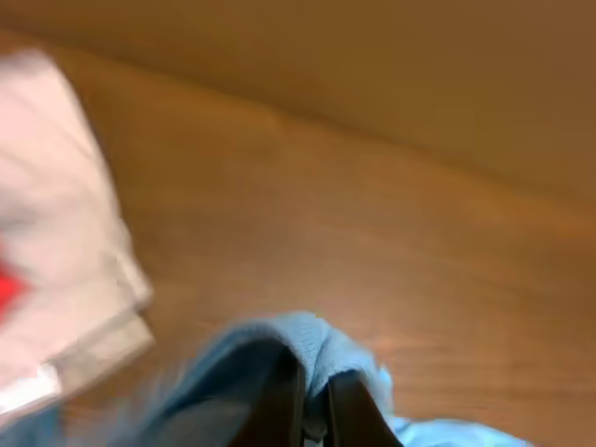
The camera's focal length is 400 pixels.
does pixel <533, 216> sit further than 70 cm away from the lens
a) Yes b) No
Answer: b
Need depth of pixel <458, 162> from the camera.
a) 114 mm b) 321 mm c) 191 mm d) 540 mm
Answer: d
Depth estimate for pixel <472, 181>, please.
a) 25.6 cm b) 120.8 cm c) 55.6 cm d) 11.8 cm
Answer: c
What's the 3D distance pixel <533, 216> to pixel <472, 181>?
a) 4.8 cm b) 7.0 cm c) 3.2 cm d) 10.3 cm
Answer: d
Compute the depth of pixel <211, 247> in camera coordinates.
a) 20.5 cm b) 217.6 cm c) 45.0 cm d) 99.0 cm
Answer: c
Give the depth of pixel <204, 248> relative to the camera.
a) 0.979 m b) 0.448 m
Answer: b
